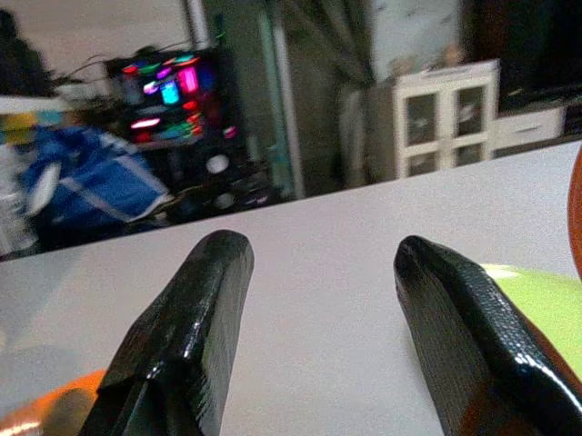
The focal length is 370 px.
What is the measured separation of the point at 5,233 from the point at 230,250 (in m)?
0.861

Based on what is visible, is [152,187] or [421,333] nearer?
[421,333]

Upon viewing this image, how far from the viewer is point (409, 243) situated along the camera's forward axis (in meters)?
0.096

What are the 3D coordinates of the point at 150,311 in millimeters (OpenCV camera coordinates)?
(-27, 18, 69)

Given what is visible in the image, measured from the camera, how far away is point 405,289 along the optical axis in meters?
0.100

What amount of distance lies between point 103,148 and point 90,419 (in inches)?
36.90

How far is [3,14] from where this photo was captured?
95.2cm

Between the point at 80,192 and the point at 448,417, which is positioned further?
the point at 80,192

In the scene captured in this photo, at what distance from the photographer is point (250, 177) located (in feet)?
3.394

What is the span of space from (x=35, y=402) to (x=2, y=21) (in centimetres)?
106.4

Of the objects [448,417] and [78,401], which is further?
[78,401]

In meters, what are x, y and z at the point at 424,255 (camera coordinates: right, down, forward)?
(0.031, 0.009, 0.086)

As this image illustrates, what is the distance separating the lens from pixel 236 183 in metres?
1.047

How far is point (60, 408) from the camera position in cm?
28.5

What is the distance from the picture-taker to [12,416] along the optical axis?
0.290 meters

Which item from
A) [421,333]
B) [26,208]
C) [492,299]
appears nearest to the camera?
[492,299]

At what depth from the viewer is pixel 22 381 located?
35.4 centimetres

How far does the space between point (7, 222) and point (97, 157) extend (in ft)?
0.738

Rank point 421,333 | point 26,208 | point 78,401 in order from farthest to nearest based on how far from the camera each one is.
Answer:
point 26,208 → point 78,401 → point 421,333

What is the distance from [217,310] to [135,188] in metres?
0.870

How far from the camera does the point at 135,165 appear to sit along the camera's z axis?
88.8 cm

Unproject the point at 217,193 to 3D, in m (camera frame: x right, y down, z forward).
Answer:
(-0.223, -0.069, 1.079)

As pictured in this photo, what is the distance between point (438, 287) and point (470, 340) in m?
0.014
